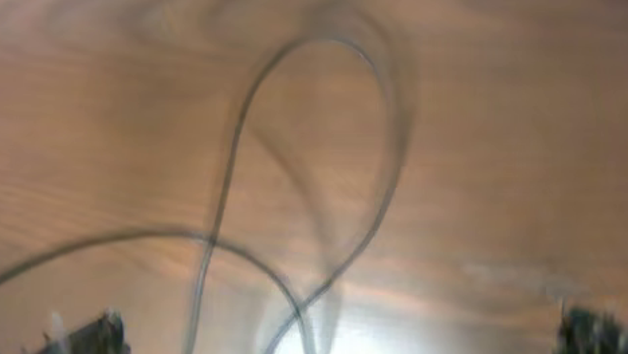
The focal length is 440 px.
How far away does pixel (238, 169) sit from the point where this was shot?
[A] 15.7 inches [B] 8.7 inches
[A] 15.7 inches
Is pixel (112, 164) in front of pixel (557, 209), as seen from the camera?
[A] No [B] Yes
[A] No
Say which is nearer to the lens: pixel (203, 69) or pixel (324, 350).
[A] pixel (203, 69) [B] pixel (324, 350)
[B] pixel (324, 350)
